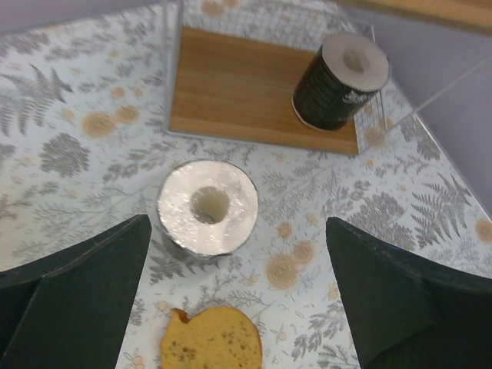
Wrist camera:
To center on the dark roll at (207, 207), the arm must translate left.
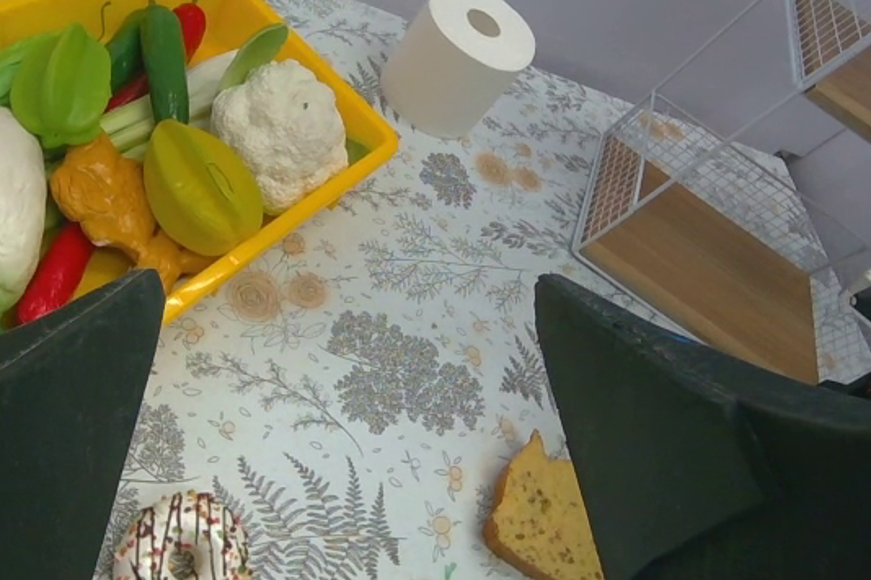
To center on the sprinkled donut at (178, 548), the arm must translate left.
